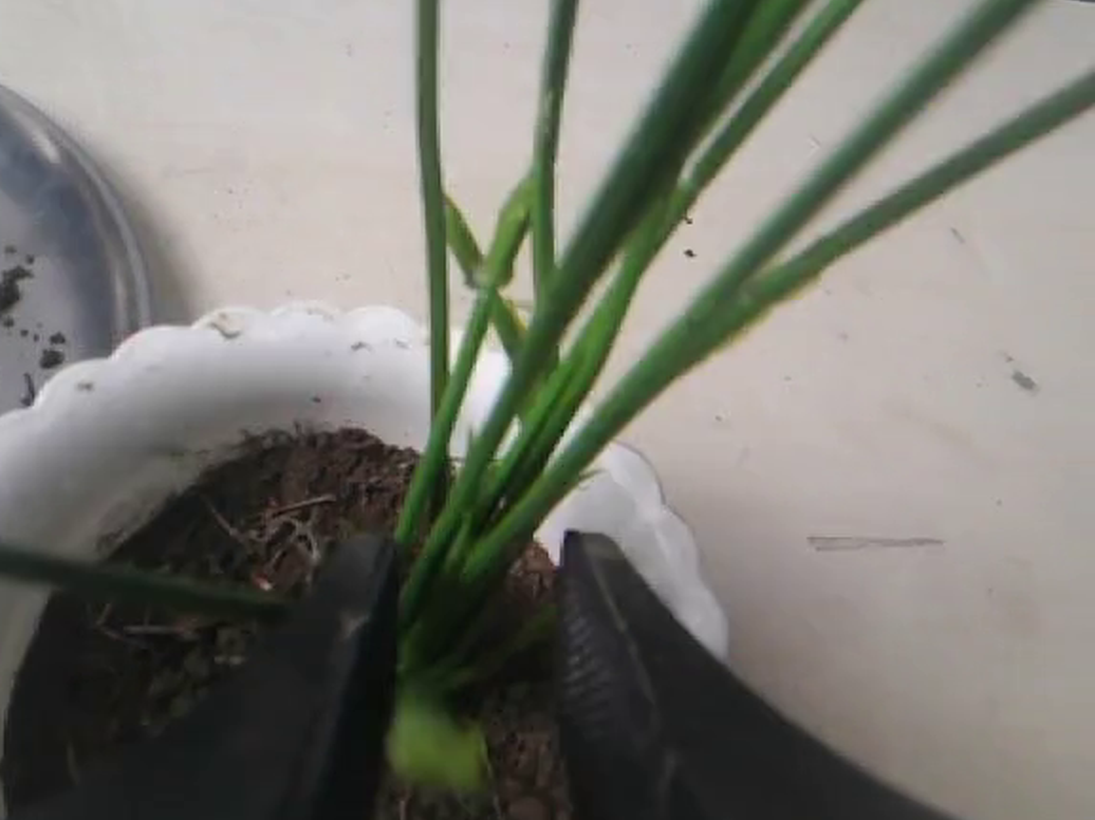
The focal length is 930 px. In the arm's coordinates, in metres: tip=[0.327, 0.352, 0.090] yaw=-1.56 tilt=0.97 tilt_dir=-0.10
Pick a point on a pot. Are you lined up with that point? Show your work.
Pot: at (111, 412)
Where the gripper would land if lowered vertically: (391, 765)
Error right in the picture: about -0.057 m
Error up in the picture: about 0.036 m
Picture right, in the arm's axes = (cos(yaw), sin(yaw)) = (cos(-1.56), sin(-1.56)) = (0.011, -1.000)
Picture up, in the arm's axes = (-sin(yaw), cos(yaw)) = (1.000, 0.011)
Move = error right * picture right + error up * picture up = -0.057 * (0.011, -1.000) + 0.036 * (1.000, 0.011) = (0.035, 0.057) m
Target = tip + move = (0.327, 0.352) + (0.035, 0.057) = (0.362, 0.409) m
Distance to move = sqrt(0.035^2 + 0.057^2) = 0.067 m
Lined up (within 0.02 m)? 0.067 >= 0.02, so no
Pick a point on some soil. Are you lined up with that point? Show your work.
Soil: at (219, 532)
Where the gripper would land if lowered vertically: (391, 765)
Error right in the picture: about -0.039 m
Error up in the picture: about 0.025 m
Picture right, in the arm's axes = (cos(yaw), sin(yaw)) = (cos(-1.56), sin(-1.56)) = (0.011, -1.000)
Picture up, in the arm's axes = (-sin(yaw), cos(yaw)) = (1.000, 0.011)
Move = error right * picture right + error up * picture up = -0.039 * (0.011, -1.000) + 0.025 * (1.000, 0.011) = (0.025, 0.039) m
Target = tip + move = (0.327, 0.352) + (0.025, 0.039) = (0.352, 0.391) m
Distance to move = sqrt(0.025^2 + 0.039^2) = 0.046 m
Lined up (within 0.02 m)? 0.046 >= 0.02, so no
